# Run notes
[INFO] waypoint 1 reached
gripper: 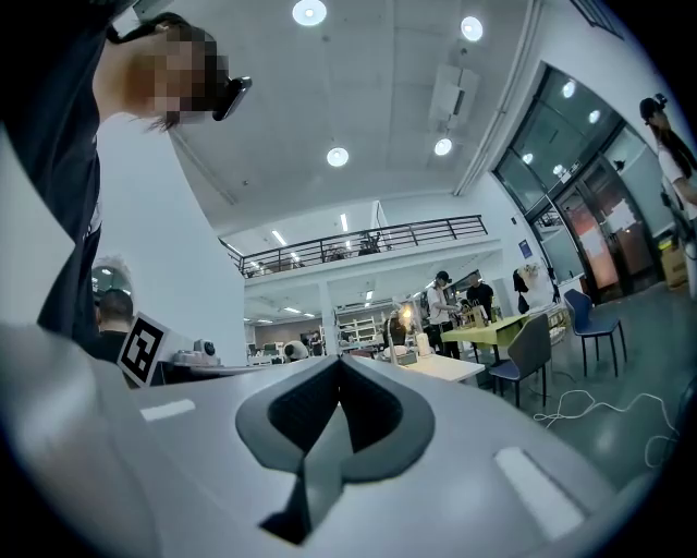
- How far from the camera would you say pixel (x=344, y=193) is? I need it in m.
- 4.87 m
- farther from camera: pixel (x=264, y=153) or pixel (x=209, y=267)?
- pixel (x=264, y=153)
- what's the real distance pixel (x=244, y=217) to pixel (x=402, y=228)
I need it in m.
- 5.11 m
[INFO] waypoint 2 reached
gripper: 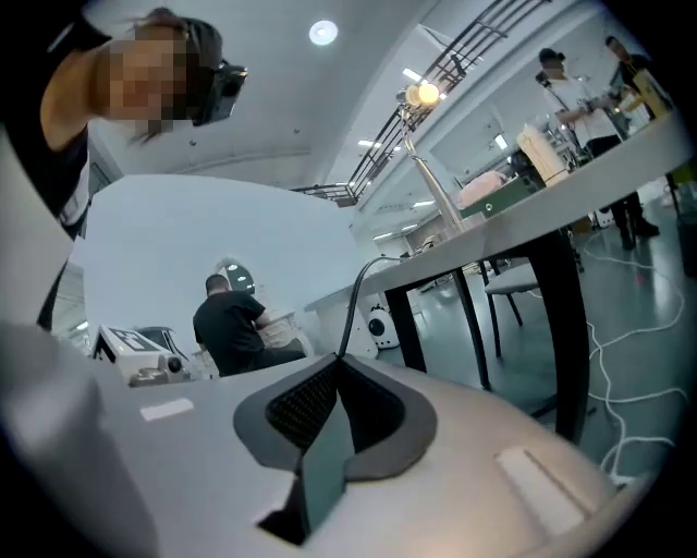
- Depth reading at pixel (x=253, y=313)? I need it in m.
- 1.02 m
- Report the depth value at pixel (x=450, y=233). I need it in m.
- 0.32 m
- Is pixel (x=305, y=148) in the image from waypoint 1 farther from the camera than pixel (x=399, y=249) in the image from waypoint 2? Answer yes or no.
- no
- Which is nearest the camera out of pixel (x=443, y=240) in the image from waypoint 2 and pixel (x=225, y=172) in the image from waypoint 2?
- pixel (x=443, y=240) in the image from waypoint 2
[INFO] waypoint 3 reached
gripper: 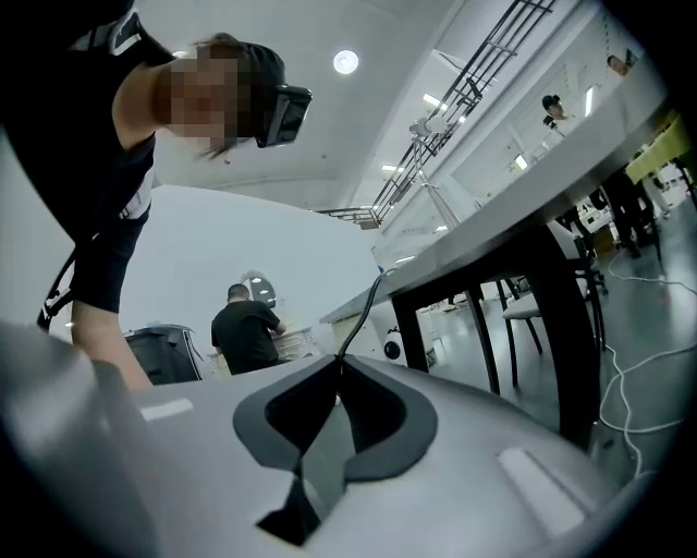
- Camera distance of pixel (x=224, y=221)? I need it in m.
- 1.89 m
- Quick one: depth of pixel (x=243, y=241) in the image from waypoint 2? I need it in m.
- 1.73 m
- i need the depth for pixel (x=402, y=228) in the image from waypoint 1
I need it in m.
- 4.57 m
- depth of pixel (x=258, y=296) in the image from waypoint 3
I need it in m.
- 1.74 m
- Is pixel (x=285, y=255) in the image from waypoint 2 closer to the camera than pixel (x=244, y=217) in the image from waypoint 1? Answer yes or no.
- yes
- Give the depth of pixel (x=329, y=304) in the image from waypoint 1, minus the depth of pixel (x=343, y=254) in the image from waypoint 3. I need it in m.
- 1.41 m
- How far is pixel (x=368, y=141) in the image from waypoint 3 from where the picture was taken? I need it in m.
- 4.01 m
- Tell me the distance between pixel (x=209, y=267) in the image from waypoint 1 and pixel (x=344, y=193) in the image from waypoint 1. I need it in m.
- 4.39 m
